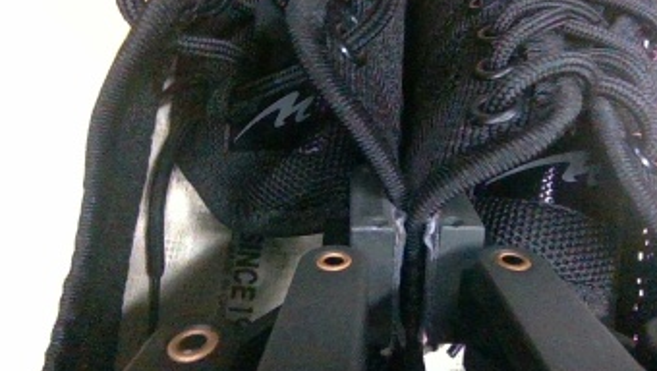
The camera sees point [499, 254] at a depth of 7.5cm.
The range from the camera to point [478, 136] is 8.5cm.
The distance between the lens and point [395, 211] is 8.5cm.
The camera sees point [487, 302] at a depth of 6.8cm.
The distance separating point [12, 240] and point [499, 254] is roughly 20.5cm.
